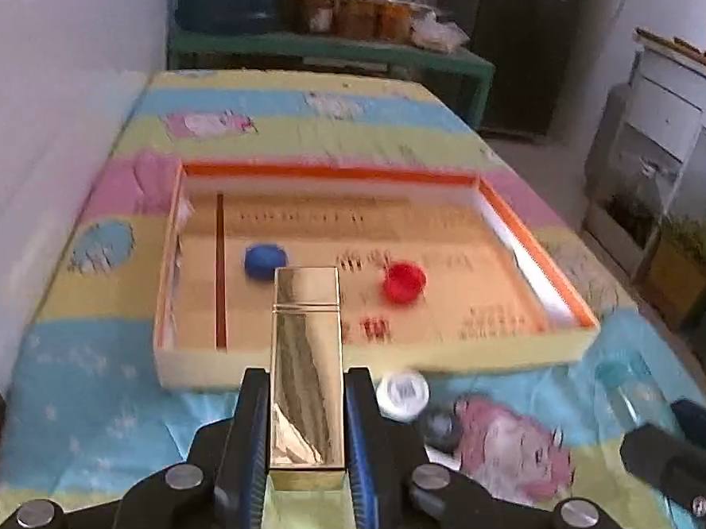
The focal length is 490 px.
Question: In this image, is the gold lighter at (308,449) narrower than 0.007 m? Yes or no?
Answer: No

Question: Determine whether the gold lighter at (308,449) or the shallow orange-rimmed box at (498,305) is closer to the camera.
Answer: gold lighter

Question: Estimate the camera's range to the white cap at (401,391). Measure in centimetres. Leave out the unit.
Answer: 27.3

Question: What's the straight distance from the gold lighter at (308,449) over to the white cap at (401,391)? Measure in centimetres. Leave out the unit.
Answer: 17.5

